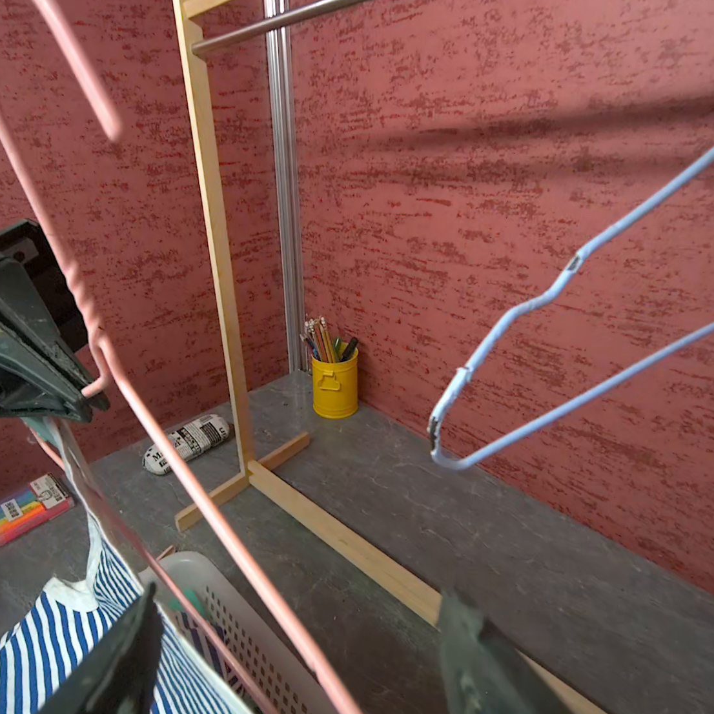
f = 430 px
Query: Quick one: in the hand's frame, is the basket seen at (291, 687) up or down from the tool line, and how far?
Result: 11in down
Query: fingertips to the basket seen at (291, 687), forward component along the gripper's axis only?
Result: 6in
